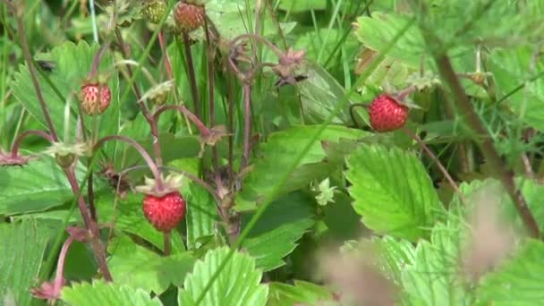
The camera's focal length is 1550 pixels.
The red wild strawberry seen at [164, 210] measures 1.0 cm across.
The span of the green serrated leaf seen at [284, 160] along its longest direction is 4.0 cm.
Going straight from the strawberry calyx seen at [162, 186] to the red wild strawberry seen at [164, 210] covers 0.7 cm.
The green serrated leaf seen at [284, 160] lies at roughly 43.5 cm from the camera.
